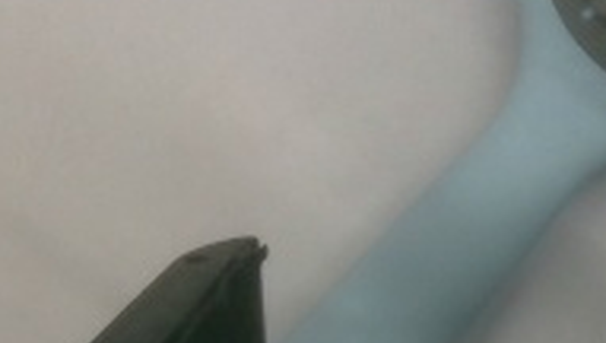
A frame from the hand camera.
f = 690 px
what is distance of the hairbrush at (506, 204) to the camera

4.8 in

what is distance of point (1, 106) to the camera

7.2 in

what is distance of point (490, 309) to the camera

5.6 in

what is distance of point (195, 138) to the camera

6.5 in

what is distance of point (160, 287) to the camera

3.4 in

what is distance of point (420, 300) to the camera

5.0 in

